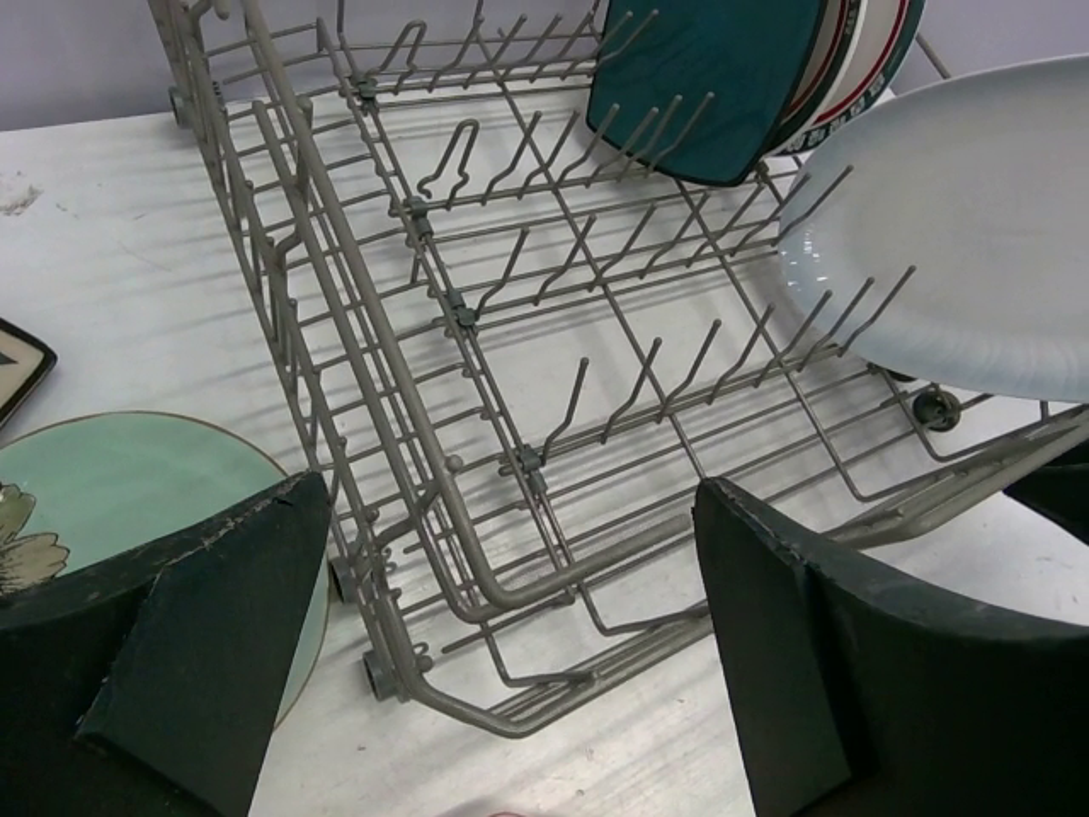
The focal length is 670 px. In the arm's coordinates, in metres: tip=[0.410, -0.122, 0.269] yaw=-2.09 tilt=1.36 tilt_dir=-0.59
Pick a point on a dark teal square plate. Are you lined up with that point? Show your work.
Dark teal square plate: pixel (739, 51)
Spot straight below the gripper: (477, 527)
Error right in the picture ≈ 0.174 m
Error up in the picture ≈ 0.352 m
Picture right, in the arm's axes = (cos(yaw), sin(yaw)) = (cos(-2.09), sin(-2.09)) = (-0.496, -0.868)
Picture up, in the arm's axes = (-sin(yaw), cos(yaw)) = (0.868, -0.496)
Move = error right * picture right + error up * picture up = 0.174 * (-0.496, -0.868) + 0.352 * (0.868, -0.496) = (0.219, -0.326) m
Goal = tip + move = (0.410, -0.122) + (0.219, -0.326) = (0.629, -0.448) m
Distance to move = sqrt(0.219^2 + (-0.326)^2) = 0.393 m
Lined up (within 0.02 m)? 0.393 >= 0.02, so no
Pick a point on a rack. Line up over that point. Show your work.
Rack: pixel (531, 332)
Spot straight below the gripper: (477, 527)
Error right in the picture ≈ 0.079 m
Error up in the picture ≈ 0.207 m
Picture right, in the arm's axes = (cos(yaw), sin(yaw)) = (cos(-2.09), sin(-2.09)) = (-0.496, -0.868)
Picture up, in the arm's axes = (-sin(yaw), cos(yaw)) = (0.868, -0.496)
Move = error right * picture right + error up * picture up = 0.079 * (-0.496, -0.868) + 0.207 * (0.868, -0.496) = (0.140, -0.171) m
Goal = tip + move = (0.410, -0.122) + (0.140, -0.171) = (0.550, -0.293) m
Distance to move = sqrt(0.140^2 + (-0.171)^2) = 0.221 m
Lined up before moving (within 0.02 m)? 0.221 >= 0.02, so no
